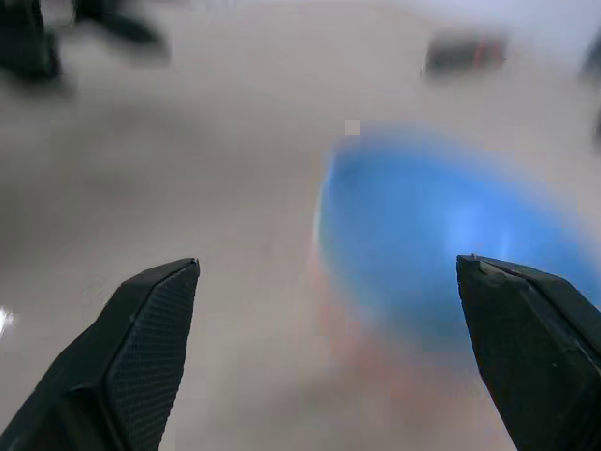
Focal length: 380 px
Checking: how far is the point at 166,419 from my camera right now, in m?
0.08m
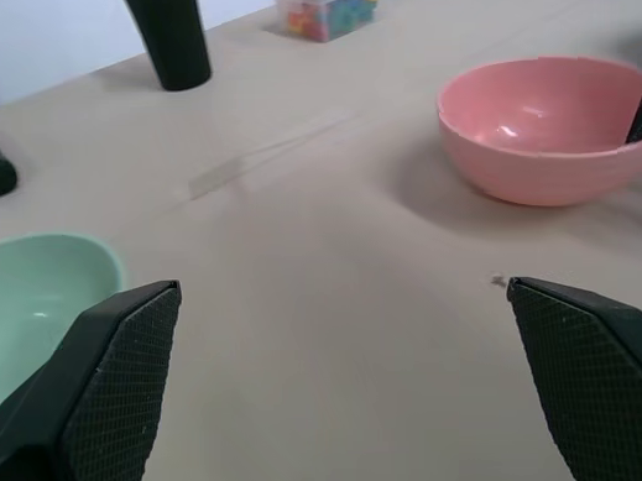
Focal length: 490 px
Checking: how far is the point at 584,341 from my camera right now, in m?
0.08m
